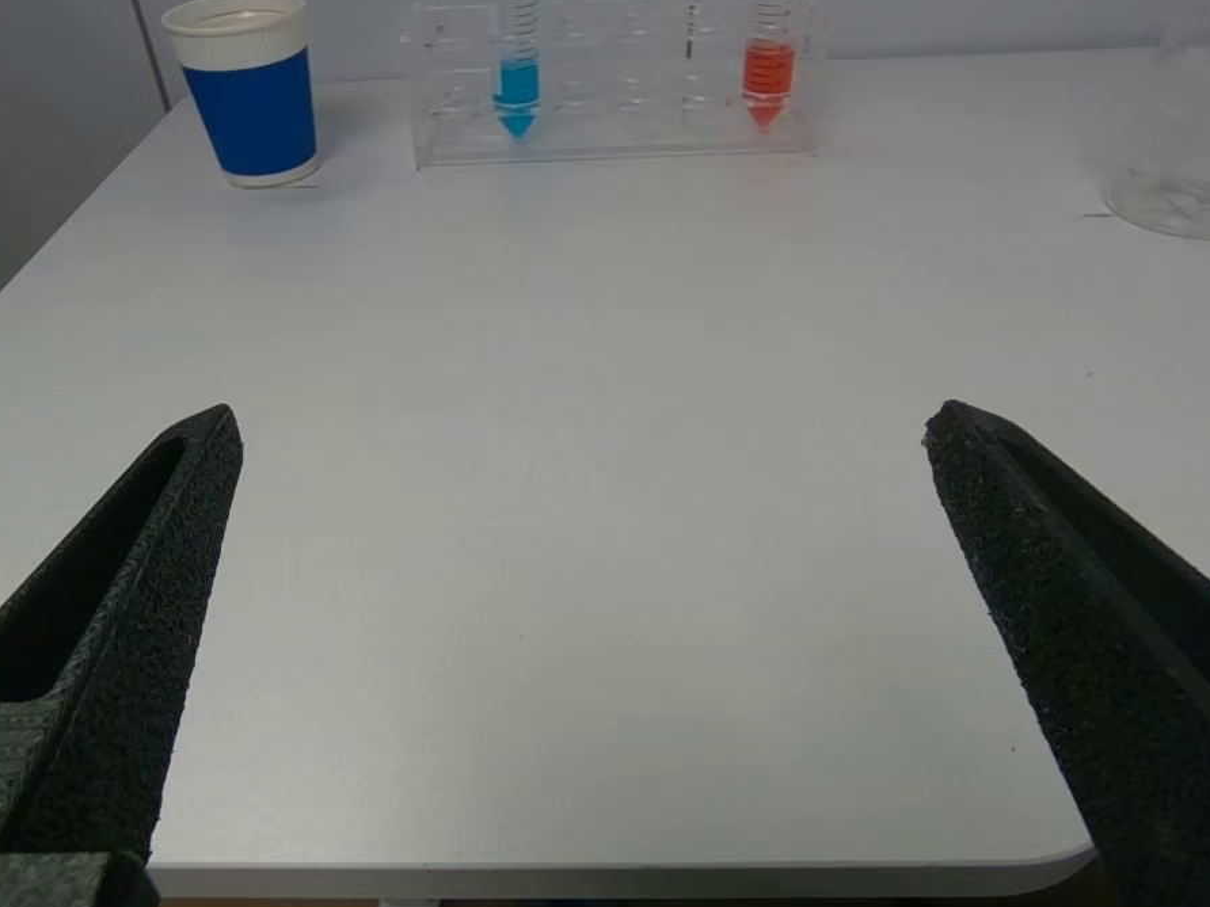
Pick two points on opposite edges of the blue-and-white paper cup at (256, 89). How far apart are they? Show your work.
Physical size ~ 6.6 cm
Endpoints: (193, 94), (309, 85)
Size in the image = sqrt((309 - 193)**2 + (94 - 85)**2) = 116 px
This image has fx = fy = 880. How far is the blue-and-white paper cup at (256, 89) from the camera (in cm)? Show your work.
Depth = focal length * physical size / size in the image = 880 * 6.6 / 116 = 50.1 cm
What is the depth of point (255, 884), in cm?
21.9
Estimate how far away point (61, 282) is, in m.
0.45
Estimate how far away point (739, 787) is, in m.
0.22
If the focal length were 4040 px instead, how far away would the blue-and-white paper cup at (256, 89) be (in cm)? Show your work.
Depth = focal length * physical size / size in the image = 4040 * 6.6 / 116 = 229.9 cm
